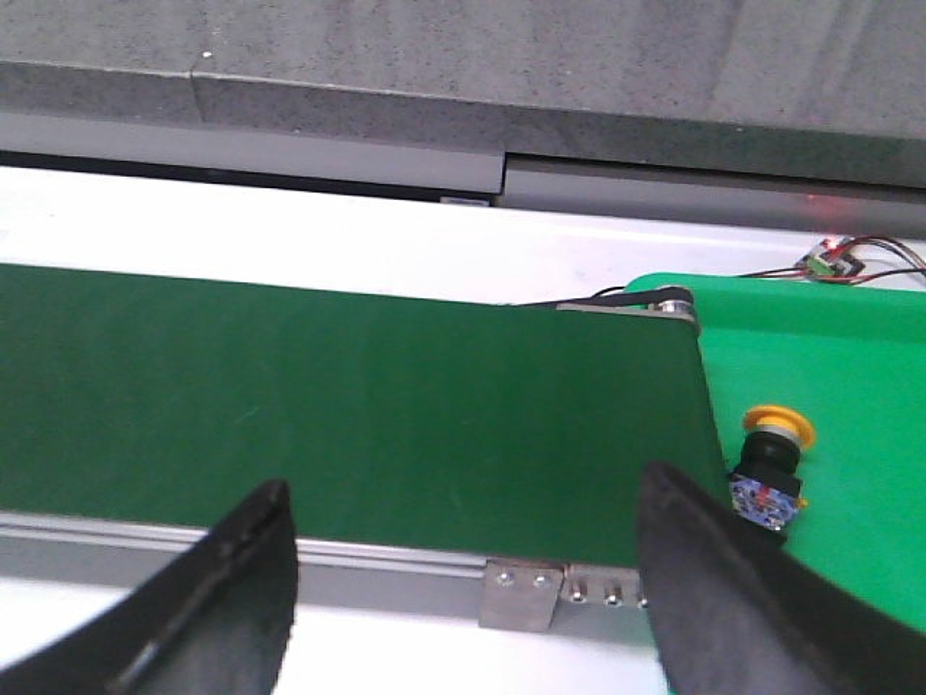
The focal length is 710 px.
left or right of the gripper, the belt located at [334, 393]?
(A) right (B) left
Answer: B
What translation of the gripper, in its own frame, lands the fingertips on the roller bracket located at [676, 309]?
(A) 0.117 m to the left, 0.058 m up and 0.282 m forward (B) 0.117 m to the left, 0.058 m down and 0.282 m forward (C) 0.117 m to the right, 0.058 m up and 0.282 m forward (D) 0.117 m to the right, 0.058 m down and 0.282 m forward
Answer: D
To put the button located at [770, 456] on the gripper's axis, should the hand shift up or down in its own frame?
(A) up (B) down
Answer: B
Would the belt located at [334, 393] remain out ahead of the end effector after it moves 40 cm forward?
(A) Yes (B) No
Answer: B
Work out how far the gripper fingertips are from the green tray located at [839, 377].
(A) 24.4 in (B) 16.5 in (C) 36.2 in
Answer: B
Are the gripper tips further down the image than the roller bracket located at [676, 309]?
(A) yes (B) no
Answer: A
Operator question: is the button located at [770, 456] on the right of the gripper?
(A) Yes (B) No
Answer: A
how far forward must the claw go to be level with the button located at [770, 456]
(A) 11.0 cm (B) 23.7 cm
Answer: B
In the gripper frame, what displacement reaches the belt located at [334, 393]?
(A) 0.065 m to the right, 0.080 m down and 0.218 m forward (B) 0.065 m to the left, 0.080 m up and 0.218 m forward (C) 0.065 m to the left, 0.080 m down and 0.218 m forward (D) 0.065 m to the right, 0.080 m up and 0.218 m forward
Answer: C
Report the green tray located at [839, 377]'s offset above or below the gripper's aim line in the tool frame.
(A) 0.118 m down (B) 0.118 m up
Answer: A
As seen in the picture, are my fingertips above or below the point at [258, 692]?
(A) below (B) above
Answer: B
